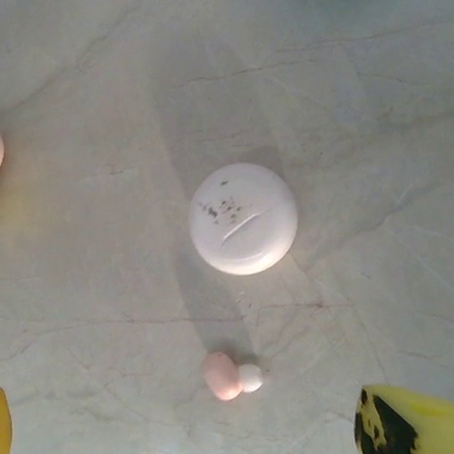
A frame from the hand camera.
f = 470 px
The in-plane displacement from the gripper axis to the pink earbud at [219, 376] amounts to 1.9 cm to the right and 7.9 cm down.
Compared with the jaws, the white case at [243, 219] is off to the right.
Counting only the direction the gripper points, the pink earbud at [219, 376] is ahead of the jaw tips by 9.4 cm.
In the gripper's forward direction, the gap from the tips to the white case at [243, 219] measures 11.5 cm.
